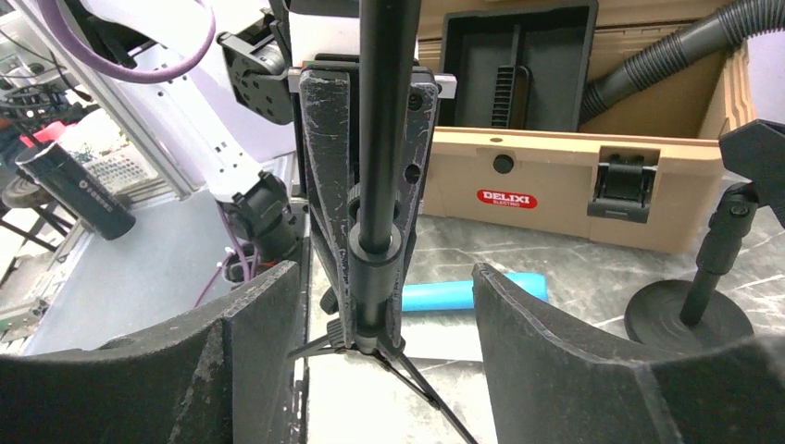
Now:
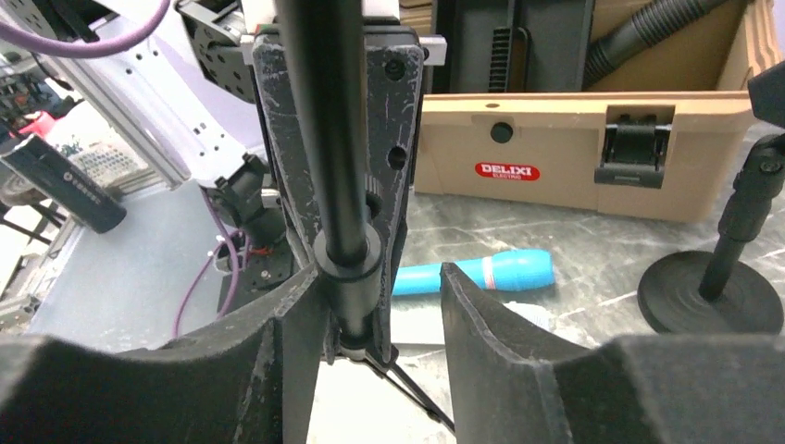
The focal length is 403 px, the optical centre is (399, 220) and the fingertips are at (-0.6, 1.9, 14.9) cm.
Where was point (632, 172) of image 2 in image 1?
[621, 208]
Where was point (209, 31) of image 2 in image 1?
[247, 61]
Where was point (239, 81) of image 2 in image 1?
[270, 105]
